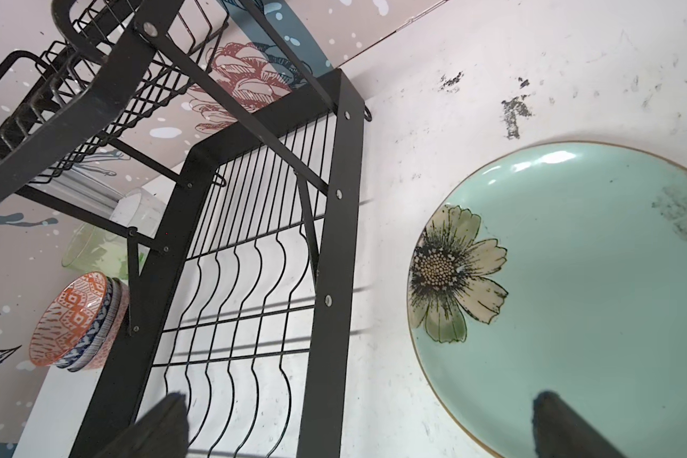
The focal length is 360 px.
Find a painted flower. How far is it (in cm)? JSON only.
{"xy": [452, 288], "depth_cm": 27.1}
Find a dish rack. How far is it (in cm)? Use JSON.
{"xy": [278, 232], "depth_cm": 42.3}
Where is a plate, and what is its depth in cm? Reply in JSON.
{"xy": [598, 284], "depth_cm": 22.5}
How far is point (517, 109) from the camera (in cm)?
33.5
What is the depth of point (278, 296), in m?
0.378
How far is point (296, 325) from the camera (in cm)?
35.1
